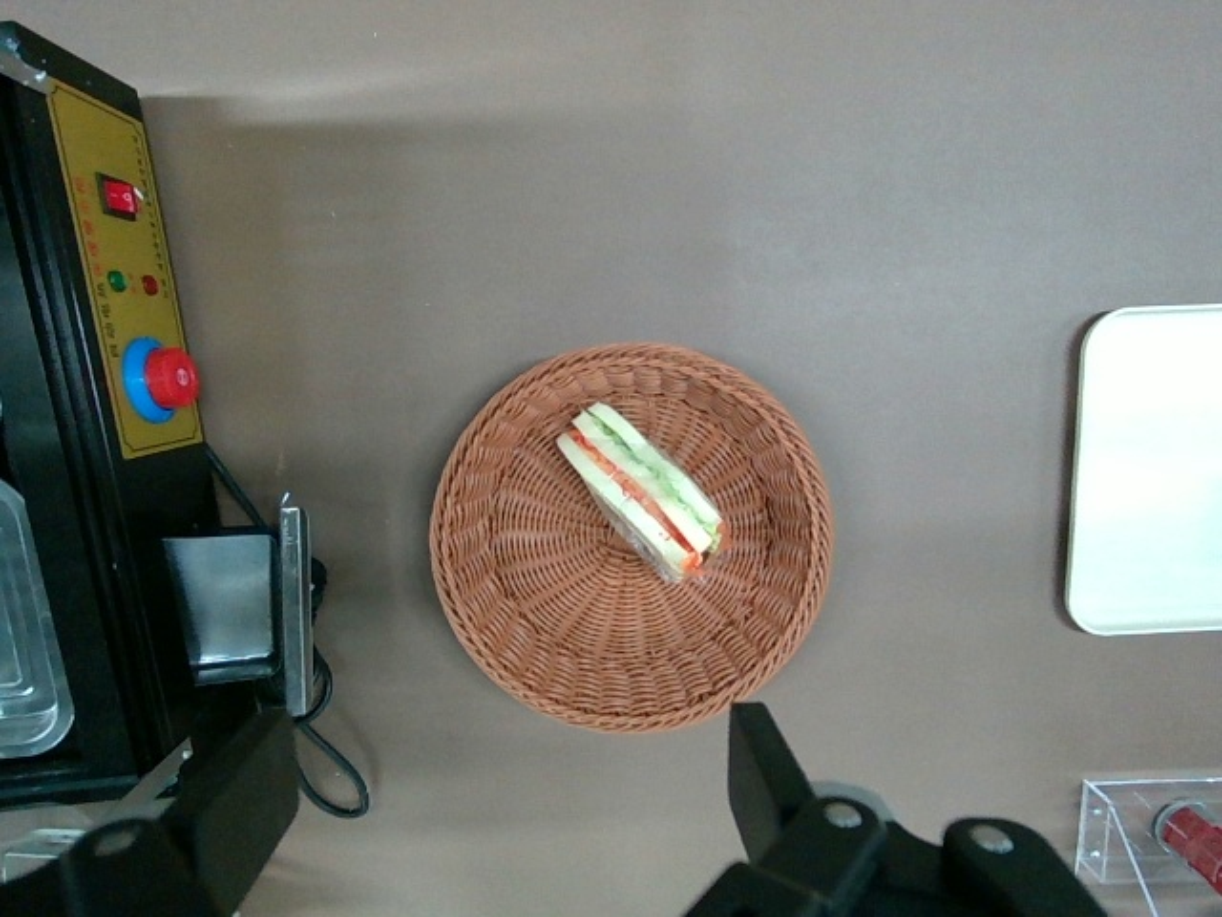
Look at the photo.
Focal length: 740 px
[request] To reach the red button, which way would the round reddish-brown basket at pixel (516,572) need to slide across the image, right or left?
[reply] Left
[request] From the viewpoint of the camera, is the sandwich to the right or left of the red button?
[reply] Right
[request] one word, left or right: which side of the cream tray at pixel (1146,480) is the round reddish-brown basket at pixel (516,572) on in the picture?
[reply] Left
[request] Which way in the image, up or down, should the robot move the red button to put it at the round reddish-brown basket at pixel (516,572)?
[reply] Down
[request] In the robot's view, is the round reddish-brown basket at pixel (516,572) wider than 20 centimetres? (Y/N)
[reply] Y
